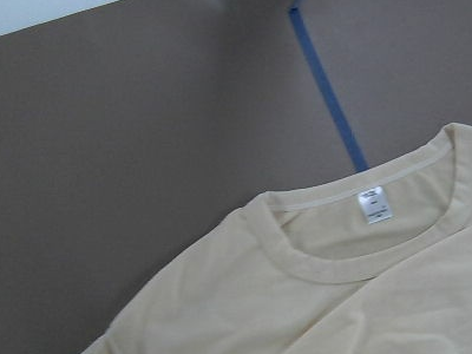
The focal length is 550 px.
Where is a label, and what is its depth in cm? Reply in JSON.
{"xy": [374, 204], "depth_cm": 41.8}
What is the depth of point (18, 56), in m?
0.43
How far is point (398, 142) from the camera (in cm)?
43.4
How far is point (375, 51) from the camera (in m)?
0.46
